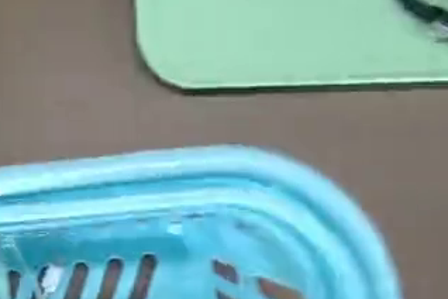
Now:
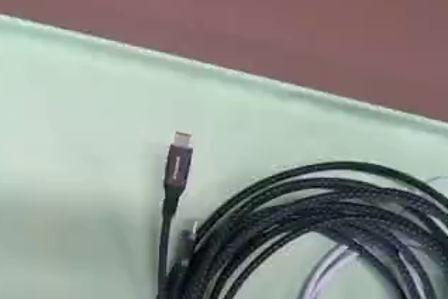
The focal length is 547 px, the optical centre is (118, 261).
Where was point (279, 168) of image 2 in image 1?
out of view
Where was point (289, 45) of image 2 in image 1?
out of view
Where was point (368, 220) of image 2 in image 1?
out of view
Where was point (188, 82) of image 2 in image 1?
out of view
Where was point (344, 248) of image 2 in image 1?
out of view
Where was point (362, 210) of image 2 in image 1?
out of view
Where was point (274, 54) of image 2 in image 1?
out of view
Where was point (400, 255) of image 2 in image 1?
out of view
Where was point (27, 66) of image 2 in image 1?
out of view
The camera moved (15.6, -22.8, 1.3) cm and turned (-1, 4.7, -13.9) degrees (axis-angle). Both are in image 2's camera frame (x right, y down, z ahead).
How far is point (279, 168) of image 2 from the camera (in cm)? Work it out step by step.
Match in image 1: out of view, so can't triangulate
Depth ≈ 31.4 cm
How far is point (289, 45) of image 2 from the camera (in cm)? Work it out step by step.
Match in image 1: out of view, so can't triangulate
Depth ≈ 30.5 cm
